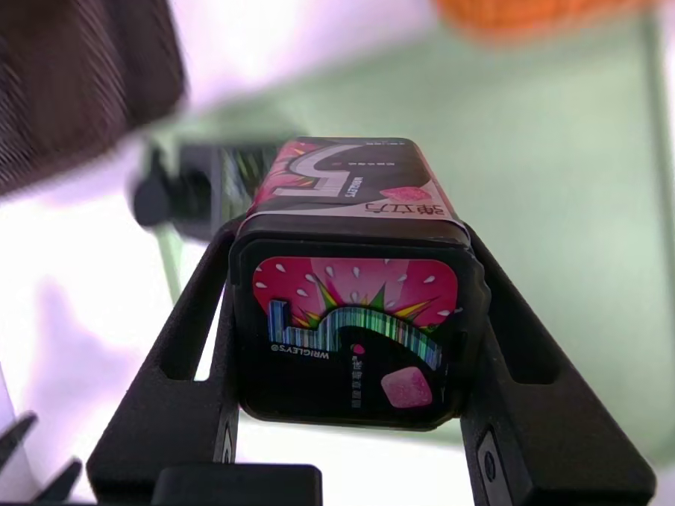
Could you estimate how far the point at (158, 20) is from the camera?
37.2 cm
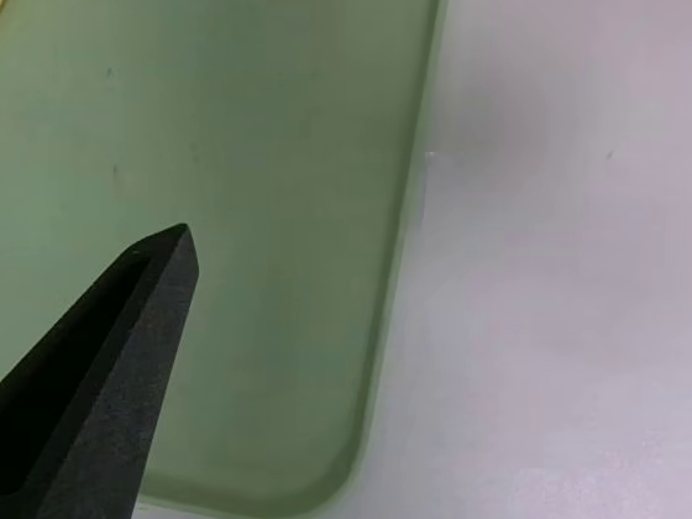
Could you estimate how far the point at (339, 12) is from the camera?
29.0 cm
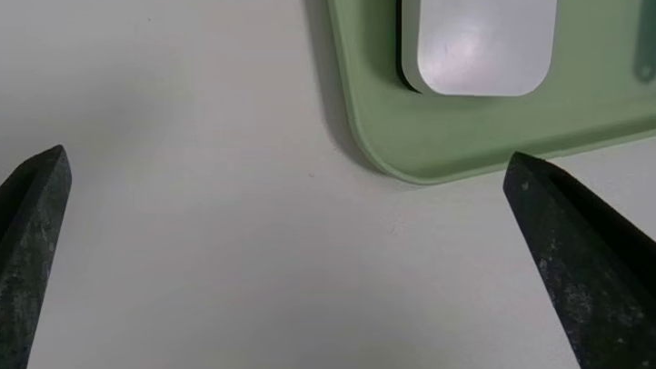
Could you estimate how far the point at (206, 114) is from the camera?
23.6 cm
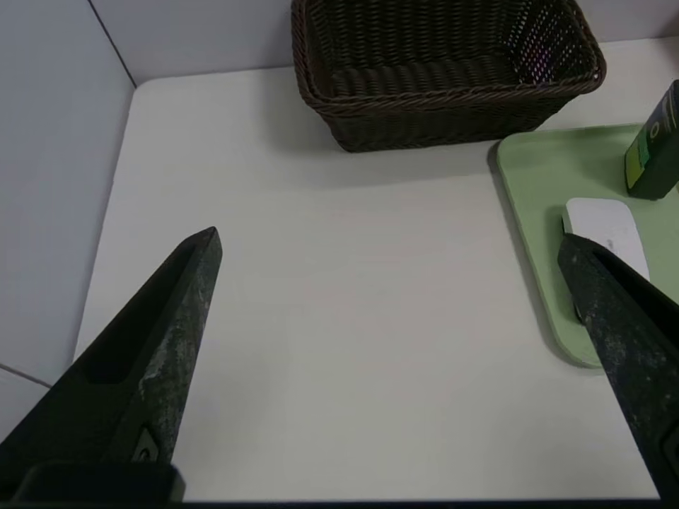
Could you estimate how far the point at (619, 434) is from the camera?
34.1 cm
